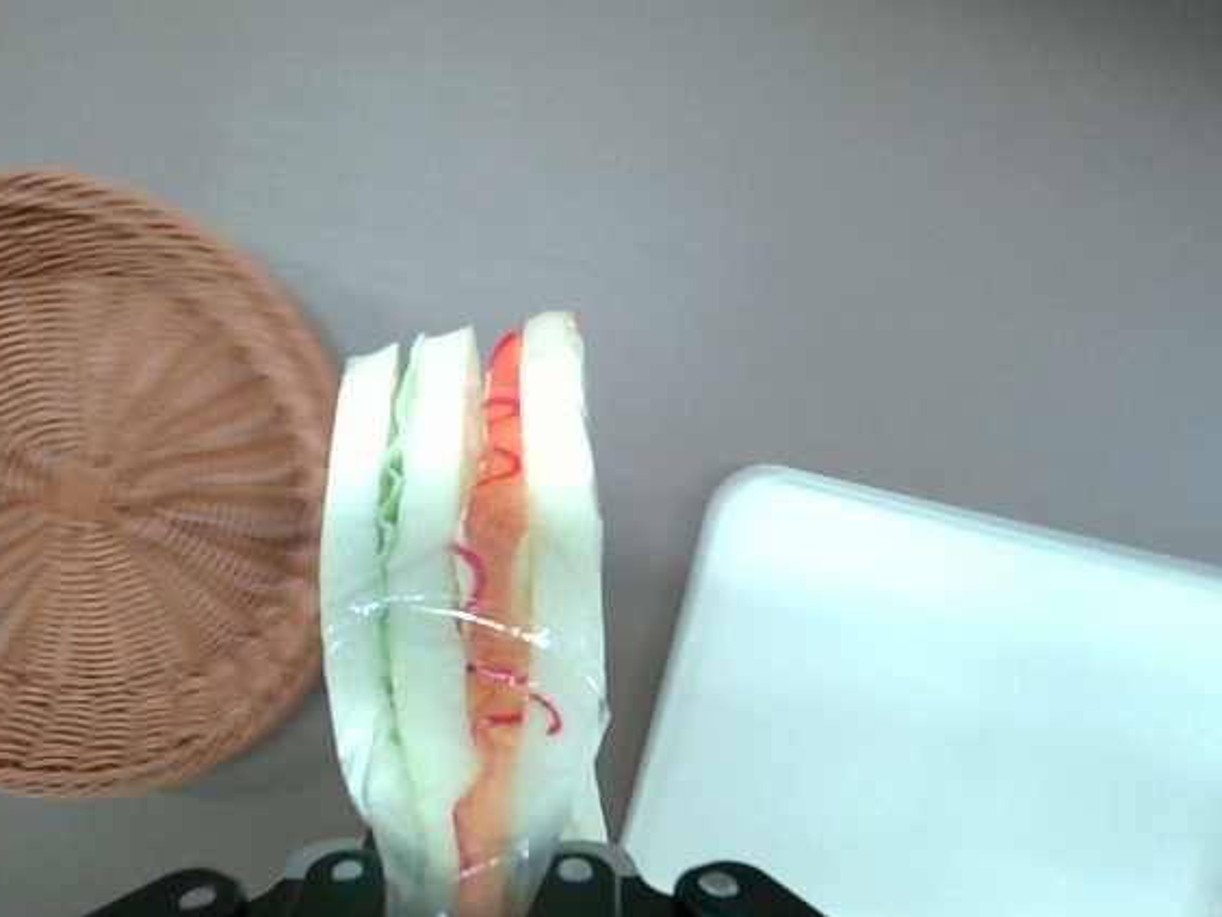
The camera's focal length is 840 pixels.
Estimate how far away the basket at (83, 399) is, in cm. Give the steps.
Physical size ≈ 28.8 cm
Opposite edges: (85, 178), (85, 794)
Apparent size = 794 - 178 = 616 px
Distance = focal length × physical size / apparent size = 840 × 28.8 / 616 = 39.3 cm
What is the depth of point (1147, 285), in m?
0.46
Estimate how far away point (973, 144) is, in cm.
43.9
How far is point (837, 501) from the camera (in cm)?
46.5
